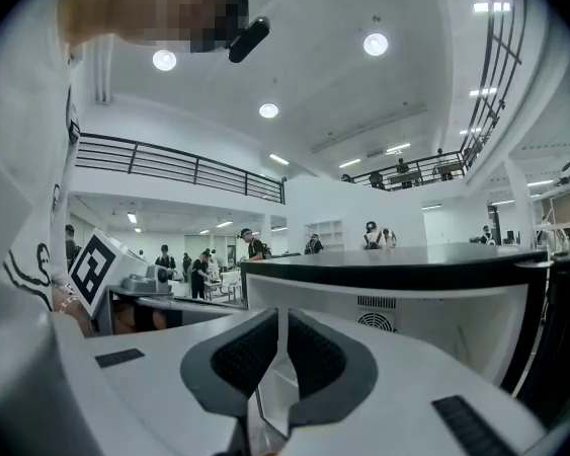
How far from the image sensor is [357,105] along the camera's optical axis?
373.7 cm

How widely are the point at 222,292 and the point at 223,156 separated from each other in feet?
11.833

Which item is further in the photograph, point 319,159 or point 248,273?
point 319,159

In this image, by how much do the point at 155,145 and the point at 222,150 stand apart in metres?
1.759

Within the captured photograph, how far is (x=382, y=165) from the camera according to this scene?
17.187 ft

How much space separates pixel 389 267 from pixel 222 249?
18.442 feet

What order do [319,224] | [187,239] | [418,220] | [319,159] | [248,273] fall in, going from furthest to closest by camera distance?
1. [319,159]
2. [187,239]
3. [319,224]
4. [418,220]
5. [248,273]

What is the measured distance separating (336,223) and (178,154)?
4151mm

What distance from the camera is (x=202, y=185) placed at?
340.6 centimetres

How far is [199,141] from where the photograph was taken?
11.180 feet

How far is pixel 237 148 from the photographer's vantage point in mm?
4265

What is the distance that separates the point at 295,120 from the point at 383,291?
543.6 centimetres

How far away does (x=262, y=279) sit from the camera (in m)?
0.259

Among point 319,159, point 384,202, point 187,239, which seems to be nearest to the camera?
point 384,202

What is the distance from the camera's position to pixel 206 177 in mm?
3522

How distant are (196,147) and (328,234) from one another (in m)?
4.021

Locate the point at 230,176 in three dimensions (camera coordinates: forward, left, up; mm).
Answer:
(4058, 1527, 1446)

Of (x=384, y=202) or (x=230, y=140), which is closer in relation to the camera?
(x=384, y=202)

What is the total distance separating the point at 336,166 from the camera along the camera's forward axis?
21.366 feet

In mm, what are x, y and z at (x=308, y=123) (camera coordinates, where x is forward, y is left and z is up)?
(4473, -767, 3443)

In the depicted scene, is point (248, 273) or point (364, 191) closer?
point (248, 273)

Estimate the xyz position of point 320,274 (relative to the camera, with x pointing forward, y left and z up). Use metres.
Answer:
(0.174, -0.042, -0.054)

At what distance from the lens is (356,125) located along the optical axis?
4554mm
